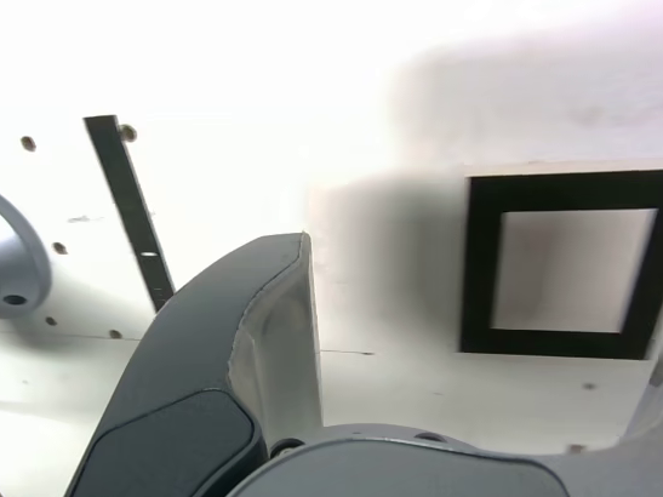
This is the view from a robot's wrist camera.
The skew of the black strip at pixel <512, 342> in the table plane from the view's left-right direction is 5 degrees.
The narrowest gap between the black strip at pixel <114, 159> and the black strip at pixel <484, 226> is 6.8 inches.
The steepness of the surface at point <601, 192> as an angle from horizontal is 0 degrees.
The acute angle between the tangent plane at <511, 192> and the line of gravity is 89 degrees.
